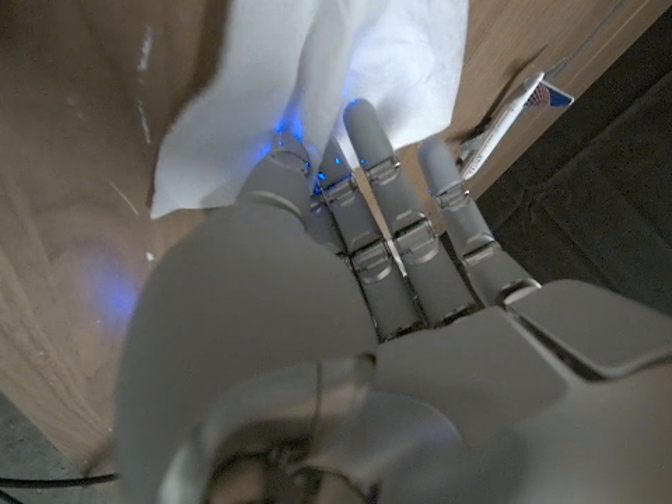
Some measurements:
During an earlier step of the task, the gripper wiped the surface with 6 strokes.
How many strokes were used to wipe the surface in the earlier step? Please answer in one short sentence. The surface was wiped with 6 strokes.
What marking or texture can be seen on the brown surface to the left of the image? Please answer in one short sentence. The brown surface has a wood-grain texture with pale scuff marks.
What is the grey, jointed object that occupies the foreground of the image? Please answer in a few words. A robotic hand.
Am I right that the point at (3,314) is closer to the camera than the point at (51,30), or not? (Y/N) N
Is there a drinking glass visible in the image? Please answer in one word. No
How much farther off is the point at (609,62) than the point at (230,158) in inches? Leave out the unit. 11.9
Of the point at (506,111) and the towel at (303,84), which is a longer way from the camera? point at (506,111)
